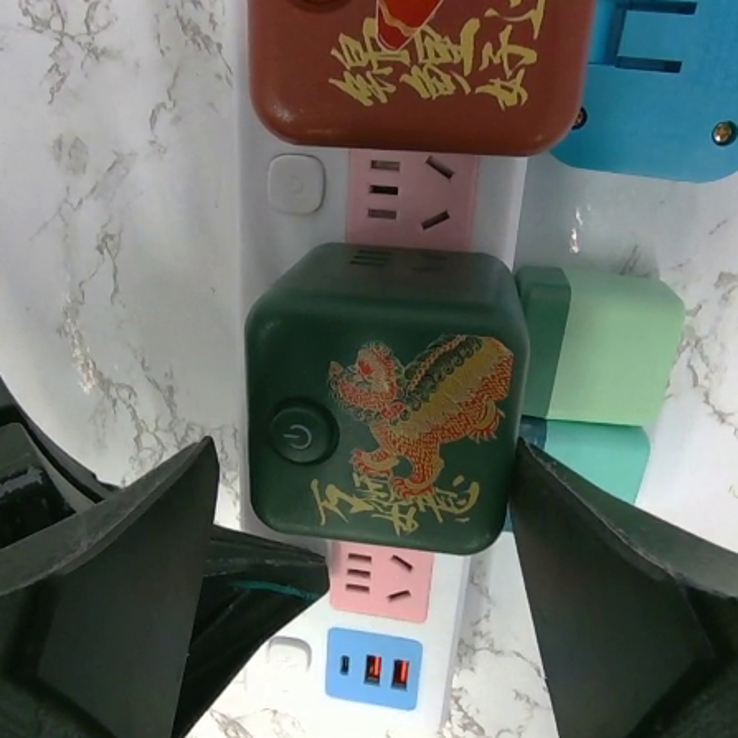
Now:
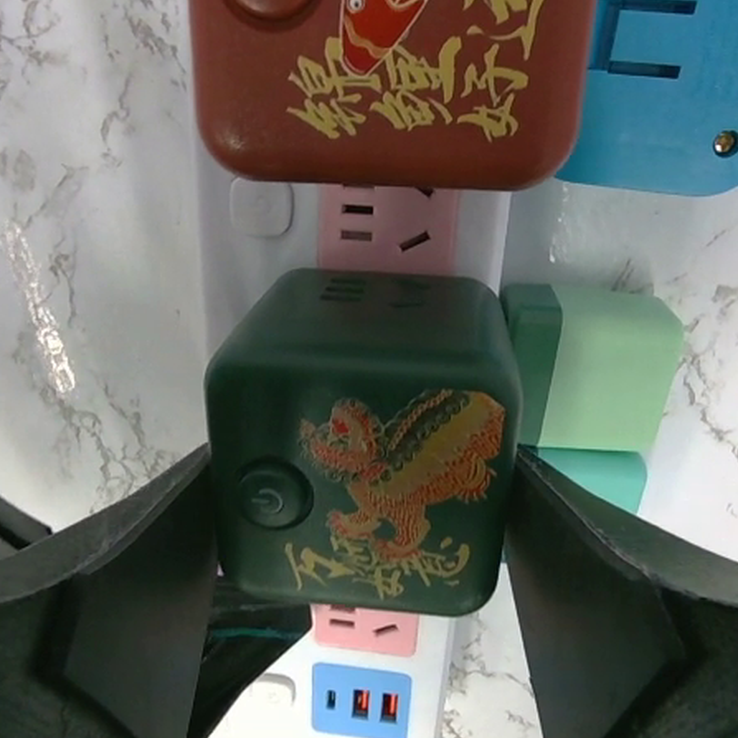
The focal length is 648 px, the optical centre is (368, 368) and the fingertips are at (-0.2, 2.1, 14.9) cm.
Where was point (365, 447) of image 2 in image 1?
[387, 387]
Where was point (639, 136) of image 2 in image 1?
[644, 125]
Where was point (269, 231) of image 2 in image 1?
[303, 209]
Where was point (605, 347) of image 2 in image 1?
[611, 325]
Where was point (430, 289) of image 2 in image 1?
[448, 259]
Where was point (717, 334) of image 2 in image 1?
[719, 319]
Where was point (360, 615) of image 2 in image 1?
[375, 579]
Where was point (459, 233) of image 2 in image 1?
[476, 213]
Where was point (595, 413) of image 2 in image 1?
[601, 388]
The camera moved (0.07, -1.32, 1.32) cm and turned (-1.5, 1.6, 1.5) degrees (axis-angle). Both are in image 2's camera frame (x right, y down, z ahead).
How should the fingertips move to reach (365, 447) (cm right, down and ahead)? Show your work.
In image 1: (387, 387)
Lens distortion: small
With the camera's turn undone = (387, 387) rotated by (1.5, -1.6, -1.5) degrees = (369, 370)
Disparity in y = 370 - 447 = -77 px
Pixels from centre = 370 - 368 = 2 px
Depth = (focal length * move down - pixels from centre * move ahead) / disparity = (648 * (-1.32) - 2 * 1.32) / (-77) = (-855.36 - 2.64) / (-77) = -858 / (-77) = 11.1 cm
Right of the camera = (x - centre x) * depth / focal length = (365 - 368) * 11.1 / 648 = -0.1 cm
Down from the camera = (y - centre y) * depth / focal length = (447 - 368) * 11.1 / 648 = 1.4 cm
Offset = (right, down, depth) - fingertips = (-0.1, 1.4, 11.1) - (-0.2, 2.1, 14.9) = (0.1, -0.7, -3.8) cm
Is that point where the fingertips would close? no
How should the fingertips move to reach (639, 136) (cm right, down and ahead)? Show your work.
In image 1: (644, 125)
Lens distortion: small
With the camera's turn undone = (644, 125) rotated by (1.5, -1.6, -1.5) degrees = (619, 101)
Disparity in y = 101 - 136 = -35 px
Pixels from centre = 101 - 368 = -267 px
Depth = (focal length * move down - pixels from centre * move ahead) / disparity = (648 * (-1.32) - (-267) * 1.32) / (-35) = (-855.36 - (-352.44)) / (-35) = -502.92 / (-35) = 14.4 cm
Right of the camera = (x - centre x) * depth / focal length = (639 - 368) * 14.4 / 648 = 6.0 cm
Down from the camera = (y - centre y) * depth / focal length = (136 - 368) * 14.4 / 648 = -5.2 cm
Offset = (right, down, depth) - fingertips = (6.0, -5.2, 14.4) - (-0.2, 2.1, 14.9) = (6.2, -7.3, -0.5) cm
Is that point where the fingertips would close? no
